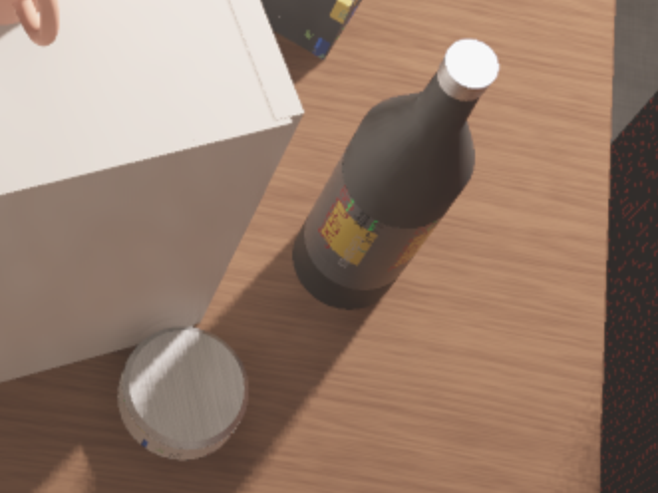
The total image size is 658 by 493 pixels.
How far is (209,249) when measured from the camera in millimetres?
1091

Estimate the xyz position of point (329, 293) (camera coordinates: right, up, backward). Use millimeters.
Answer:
(0, -32, -1254)

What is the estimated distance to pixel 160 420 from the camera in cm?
117.5

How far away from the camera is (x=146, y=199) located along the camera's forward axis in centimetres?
97.3

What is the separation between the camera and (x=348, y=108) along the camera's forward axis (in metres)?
1.336

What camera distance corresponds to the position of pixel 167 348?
1195 mm

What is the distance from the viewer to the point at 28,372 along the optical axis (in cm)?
119.8

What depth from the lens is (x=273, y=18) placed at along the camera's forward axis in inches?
52.43

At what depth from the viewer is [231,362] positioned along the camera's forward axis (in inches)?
47.32

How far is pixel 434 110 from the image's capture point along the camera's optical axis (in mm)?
1047
